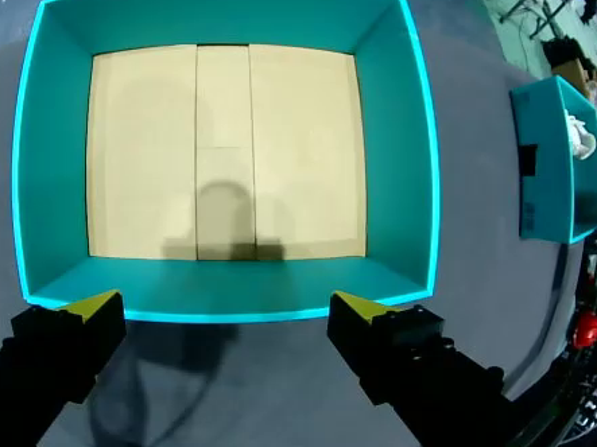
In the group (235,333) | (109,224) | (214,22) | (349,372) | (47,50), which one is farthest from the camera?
(349,372)

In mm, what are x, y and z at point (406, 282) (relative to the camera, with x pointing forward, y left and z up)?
(269, -110, -59)

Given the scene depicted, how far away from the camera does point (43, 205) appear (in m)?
0.189

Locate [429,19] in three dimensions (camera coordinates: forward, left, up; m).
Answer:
(0.370, -0.255, 0.340)

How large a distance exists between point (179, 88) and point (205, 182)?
0.120 meters

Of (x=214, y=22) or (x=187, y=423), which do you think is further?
(x=187, y=423)

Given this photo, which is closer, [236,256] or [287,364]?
[236,256]

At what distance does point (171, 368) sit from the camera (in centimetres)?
33.5

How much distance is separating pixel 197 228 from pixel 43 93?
0.752ft

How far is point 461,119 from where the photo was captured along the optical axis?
1.312 ft

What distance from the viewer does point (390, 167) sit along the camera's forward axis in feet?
0.998

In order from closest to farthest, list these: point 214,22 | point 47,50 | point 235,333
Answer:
1. point 47,50
2. point 214,22
3. point 235,333

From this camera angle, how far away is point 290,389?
0.380m

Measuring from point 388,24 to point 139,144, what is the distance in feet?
1.047

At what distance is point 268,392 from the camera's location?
0.373m

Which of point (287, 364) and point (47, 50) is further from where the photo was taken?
point (287, 364)

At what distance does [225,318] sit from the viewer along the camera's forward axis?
20.1 cm

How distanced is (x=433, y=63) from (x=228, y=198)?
388 mm

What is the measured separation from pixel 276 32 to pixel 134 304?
12.78 inches

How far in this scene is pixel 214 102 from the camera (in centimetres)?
30.3

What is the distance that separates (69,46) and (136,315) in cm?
29.8

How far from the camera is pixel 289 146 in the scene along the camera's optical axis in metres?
0.331

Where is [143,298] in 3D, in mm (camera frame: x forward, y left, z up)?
(207, 125, -66)
